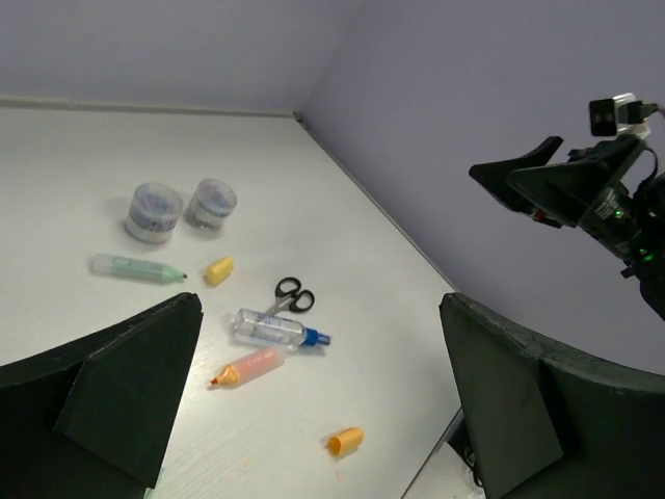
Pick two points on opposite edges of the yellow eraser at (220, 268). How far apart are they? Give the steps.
Physical span ≈ 4.4 cm
Endpoints: (208, 281), (231, 258)
Span in the image = √((231 - 208)² + (281 - 258)²) = 33 px
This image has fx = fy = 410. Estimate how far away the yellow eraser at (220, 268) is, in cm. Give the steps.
Distance from the camera = focal length × physical span / span in the image = 410 × 4.4 / 33 = 54.7 cm
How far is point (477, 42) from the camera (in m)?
0.783
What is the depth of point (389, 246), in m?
0.836
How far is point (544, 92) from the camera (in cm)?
73.7
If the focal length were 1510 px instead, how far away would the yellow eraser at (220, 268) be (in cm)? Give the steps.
Distance from the camera = focal length × physical span / span in the image = 1510 × 4.4 / 33 = 201.3 cm
